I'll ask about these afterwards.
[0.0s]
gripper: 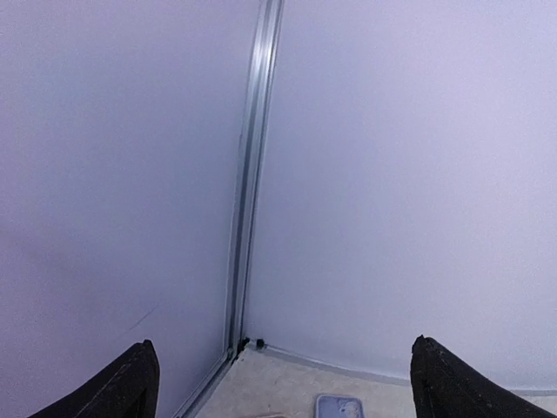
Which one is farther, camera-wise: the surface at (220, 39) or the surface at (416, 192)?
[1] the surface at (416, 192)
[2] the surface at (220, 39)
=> 1
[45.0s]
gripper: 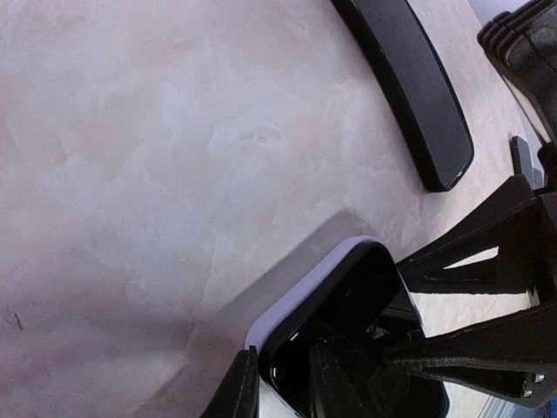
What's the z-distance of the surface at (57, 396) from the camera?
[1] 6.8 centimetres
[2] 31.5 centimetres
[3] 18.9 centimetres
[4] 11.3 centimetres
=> 1
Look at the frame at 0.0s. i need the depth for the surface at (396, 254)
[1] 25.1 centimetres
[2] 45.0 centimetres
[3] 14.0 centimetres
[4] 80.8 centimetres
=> 2
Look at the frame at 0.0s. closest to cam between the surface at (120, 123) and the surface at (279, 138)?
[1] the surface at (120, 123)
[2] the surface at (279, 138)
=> 1
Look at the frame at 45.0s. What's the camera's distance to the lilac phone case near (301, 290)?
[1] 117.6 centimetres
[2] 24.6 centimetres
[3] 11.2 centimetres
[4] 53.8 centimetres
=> 3
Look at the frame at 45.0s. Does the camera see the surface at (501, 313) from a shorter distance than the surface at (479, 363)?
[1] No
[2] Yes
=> 1
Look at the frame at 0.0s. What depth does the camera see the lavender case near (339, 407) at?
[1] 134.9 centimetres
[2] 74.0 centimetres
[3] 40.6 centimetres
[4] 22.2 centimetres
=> 3
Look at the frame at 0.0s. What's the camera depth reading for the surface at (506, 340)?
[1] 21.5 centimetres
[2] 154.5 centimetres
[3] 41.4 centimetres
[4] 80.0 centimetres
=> 3
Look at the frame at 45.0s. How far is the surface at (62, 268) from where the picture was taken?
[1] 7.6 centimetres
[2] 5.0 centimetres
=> 1
